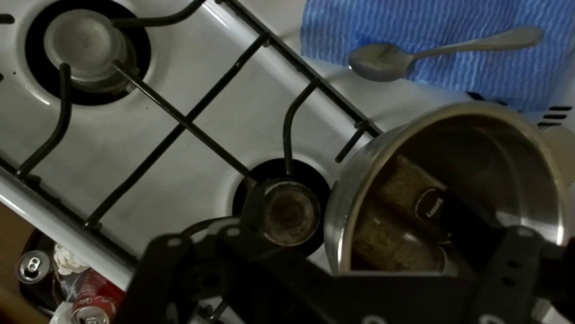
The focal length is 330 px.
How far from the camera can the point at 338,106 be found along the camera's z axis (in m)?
0.32

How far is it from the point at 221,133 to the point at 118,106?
9.3 centimetres

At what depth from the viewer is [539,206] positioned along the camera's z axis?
0.788 ft

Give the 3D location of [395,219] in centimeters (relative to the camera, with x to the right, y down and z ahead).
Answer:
(8.0, 4.2, 24.9)

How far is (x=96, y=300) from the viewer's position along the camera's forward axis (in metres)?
0.46

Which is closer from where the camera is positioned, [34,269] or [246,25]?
[246,25]

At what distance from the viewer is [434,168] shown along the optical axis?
261mm

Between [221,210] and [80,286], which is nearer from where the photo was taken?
[221,210]

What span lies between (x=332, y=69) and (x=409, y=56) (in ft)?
0.25

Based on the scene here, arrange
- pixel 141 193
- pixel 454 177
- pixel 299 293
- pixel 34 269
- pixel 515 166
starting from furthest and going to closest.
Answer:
pixel 34 269
pixel 141 193
pixel 454 177
pixel 515 166
pixel 299 293

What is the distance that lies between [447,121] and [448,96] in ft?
0.50

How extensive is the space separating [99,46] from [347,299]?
29.8 cm

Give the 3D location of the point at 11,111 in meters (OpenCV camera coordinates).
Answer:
(-0.233, -0.043, 0.276)

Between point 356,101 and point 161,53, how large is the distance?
0.19 m

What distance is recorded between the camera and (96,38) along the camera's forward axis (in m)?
0.28

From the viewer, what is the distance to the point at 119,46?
0.28 metres

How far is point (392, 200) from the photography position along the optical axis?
9.80 inches

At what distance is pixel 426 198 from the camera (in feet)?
0.81

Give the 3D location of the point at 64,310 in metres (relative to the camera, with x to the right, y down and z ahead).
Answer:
(-0.312, 0.204, 0.457)

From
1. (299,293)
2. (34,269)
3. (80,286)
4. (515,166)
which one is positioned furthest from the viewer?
(34,269)

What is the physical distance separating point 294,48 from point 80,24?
0.18 metres

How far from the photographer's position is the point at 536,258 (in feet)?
0.32

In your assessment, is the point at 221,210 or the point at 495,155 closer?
the point at 495,155
